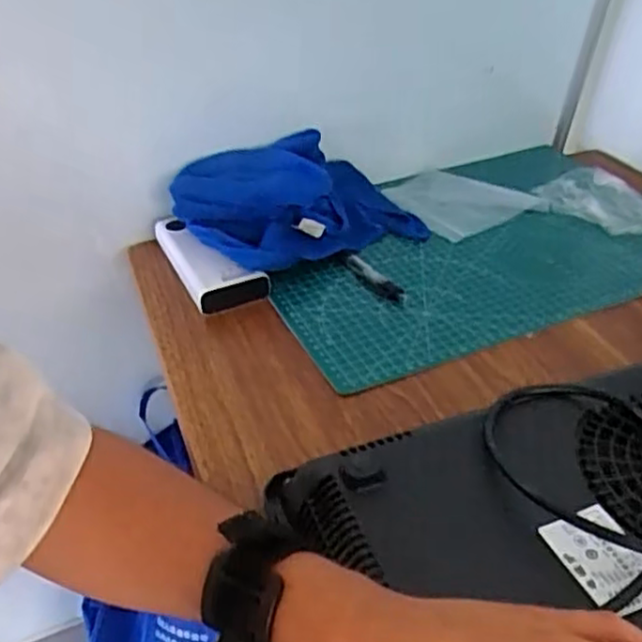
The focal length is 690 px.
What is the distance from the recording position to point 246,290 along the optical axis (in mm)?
607

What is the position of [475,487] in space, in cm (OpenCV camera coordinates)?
(8.3, 8.9, 37.5)

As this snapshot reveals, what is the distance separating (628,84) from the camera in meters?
0.84

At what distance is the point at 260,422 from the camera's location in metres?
0.51

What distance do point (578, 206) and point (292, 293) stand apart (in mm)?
321

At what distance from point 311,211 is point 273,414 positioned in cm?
23.2

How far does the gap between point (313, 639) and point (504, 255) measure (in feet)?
1.58

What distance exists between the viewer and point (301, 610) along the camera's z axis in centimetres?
28.2

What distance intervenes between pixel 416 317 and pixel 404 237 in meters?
0.13

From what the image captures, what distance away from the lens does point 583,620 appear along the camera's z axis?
0.989 feet

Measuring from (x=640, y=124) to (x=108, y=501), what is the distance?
85.1 centimetres

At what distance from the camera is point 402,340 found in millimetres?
565

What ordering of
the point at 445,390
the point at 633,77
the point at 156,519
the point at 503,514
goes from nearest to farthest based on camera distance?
1. the point at 156,519
2. the point at 503,514
3. the point at 445,390
4. the point at 633,77

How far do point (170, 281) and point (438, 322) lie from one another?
0.26 metres

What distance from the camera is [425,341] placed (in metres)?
0.57

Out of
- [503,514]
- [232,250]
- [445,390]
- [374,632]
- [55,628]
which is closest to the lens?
[374,632]

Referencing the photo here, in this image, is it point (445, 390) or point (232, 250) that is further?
point (232, 250)

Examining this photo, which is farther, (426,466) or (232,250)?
(232,250)

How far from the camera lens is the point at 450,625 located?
0.29 metres

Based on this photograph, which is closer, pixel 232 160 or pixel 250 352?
pixel 250 352

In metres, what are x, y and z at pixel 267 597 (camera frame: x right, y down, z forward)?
(-0.023, 0.114, 0.288)

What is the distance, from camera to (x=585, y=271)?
0.65 meters

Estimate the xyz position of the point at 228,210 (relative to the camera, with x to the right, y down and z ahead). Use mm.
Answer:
(-89, -106, 652)
